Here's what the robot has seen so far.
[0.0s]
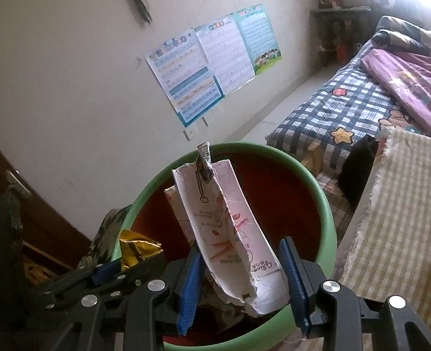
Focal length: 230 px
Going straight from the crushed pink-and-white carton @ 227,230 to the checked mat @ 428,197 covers 237 millimeters.
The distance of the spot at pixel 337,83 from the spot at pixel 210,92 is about 858 millimeters.
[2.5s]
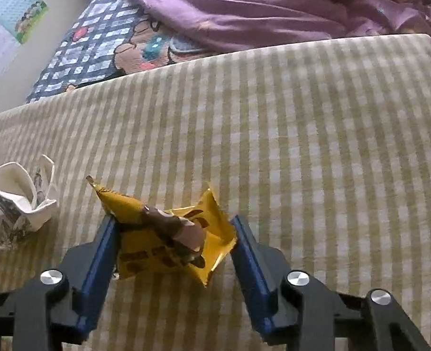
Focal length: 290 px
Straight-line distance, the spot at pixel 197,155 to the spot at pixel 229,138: 19 millimeters.
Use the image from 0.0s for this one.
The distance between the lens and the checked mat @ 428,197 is 170 millimeters.
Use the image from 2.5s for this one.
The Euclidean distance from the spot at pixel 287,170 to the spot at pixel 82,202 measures 122 millimeters.
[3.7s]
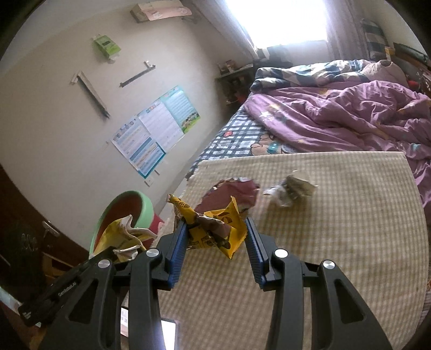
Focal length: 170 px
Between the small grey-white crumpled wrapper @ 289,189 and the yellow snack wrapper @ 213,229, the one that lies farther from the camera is the small grey-white crumpled wrapper.
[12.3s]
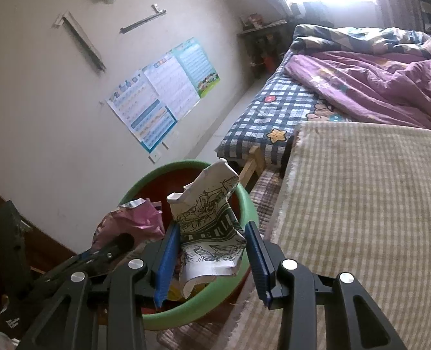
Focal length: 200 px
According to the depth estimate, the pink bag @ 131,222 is 178 millimeters from the camera.
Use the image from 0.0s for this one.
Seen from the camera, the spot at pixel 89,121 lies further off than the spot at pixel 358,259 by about 928 millimeters.
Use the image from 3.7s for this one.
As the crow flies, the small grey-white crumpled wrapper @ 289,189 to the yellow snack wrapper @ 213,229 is 190 millimeters.
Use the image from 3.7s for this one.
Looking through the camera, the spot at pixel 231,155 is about 1011 millimeters away.
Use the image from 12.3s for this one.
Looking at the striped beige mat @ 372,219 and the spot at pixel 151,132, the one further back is the spot at pixel 151,132.
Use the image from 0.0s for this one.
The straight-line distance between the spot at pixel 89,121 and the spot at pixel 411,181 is 1335 millimeters.
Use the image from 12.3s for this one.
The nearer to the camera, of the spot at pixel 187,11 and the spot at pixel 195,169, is the spot at pixel 195,169.
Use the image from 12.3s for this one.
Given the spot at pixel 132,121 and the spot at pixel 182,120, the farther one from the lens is the spot at pixel 182,120.
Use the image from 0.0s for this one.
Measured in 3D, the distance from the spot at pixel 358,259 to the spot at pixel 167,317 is 187 millimeters.
